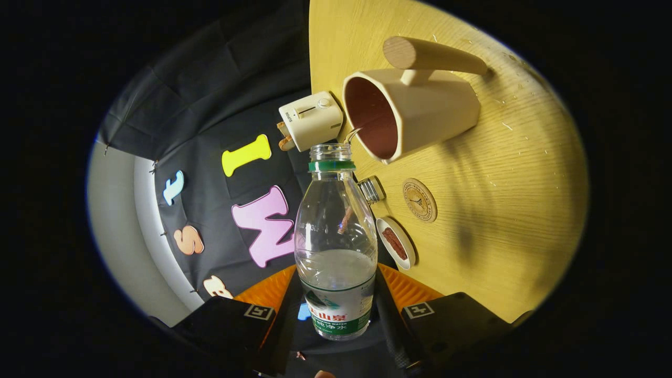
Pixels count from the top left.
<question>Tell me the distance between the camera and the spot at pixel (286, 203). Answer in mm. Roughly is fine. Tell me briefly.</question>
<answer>Somewhere near 715 mm.</answer>
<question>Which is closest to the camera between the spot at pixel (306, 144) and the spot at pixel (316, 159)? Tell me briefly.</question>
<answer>The spot at pixel (316, 159) is in front.</answer>
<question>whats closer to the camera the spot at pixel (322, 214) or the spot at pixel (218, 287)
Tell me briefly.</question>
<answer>The spot at pixel (322, 214) is closer to the camera.</answer>
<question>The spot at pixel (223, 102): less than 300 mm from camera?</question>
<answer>no</answer>
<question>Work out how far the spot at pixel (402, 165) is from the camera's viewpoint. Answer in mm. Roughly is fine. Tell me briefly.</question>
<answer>It's about 298 mm away.</answer>
